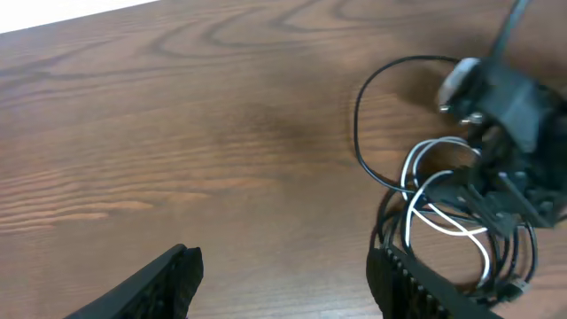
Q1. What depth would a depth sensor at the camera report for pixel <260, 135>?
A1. That's 0.388 m.

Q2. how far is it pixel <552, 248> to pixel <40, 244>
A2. 0.612 m

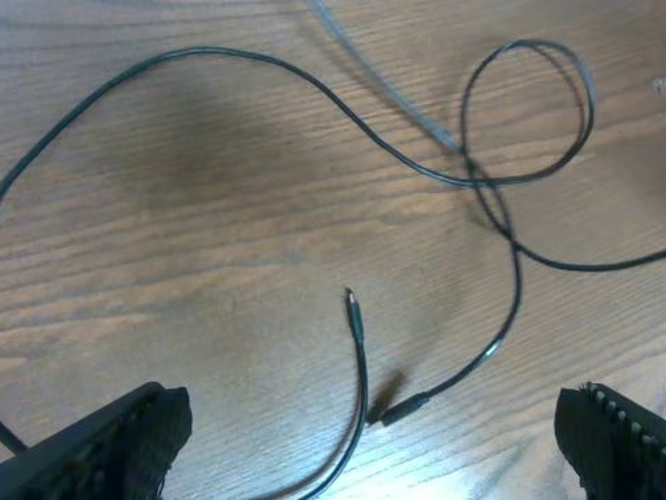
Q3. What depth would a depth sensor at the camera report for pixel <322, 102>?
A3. That's 0.354 m.

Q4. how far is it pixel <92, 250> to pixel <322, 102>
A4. 0.193 m

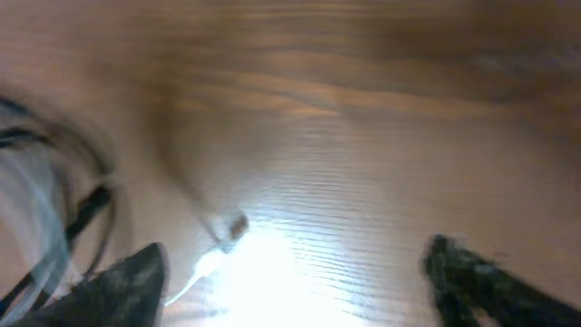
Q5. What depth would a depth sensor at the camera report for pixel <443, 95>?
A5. That's 0.226 m.

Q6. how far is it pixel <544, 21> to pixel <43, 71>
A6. 0.431 m

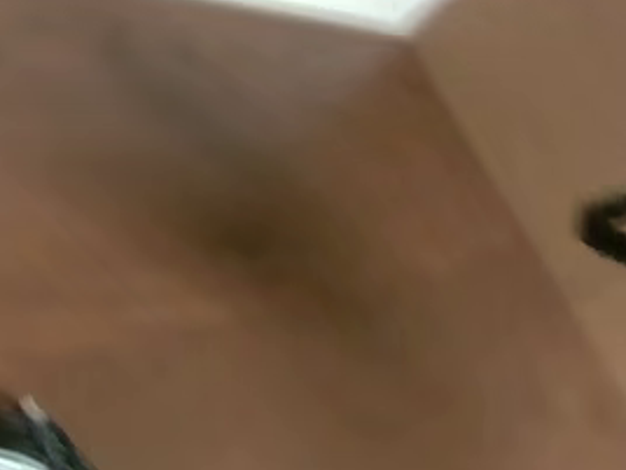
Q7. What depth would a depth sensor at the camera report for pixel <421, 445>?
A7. That's 0.654 m.

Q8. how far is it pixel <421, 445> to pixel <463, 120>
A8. 0.546 m

